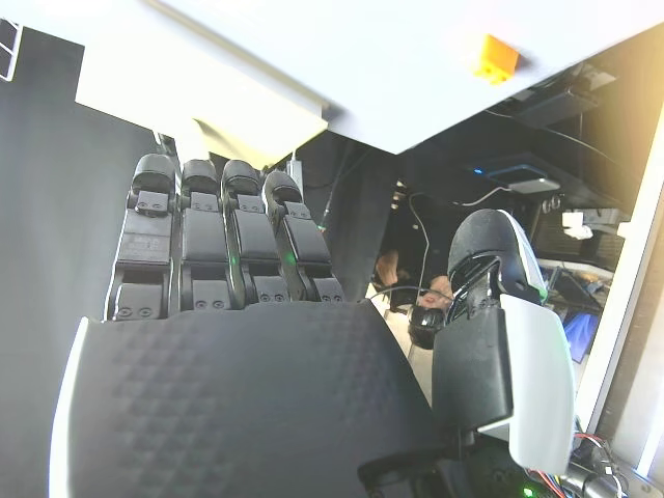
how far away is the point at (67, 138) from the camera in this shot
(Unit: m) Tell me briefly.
Roughly 0.541 metres.
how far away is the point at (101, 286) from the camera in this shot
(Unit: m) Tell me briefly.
Roughly 0.595 metres.
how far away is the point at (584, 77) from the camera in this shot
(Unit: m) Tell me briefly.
Roughly 0.520 metres.
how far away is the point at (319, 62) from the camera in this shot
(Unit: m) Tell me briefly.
Roughly 0.329 metres.
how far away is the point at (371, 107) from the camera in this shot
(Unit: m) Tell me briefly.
Roughly 0.394 metres.
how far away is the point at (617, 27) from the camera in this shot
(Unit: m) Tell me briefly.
Roughly 0.182 metres.
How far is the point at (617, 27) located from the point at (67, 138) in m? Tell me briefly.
0.725 metres
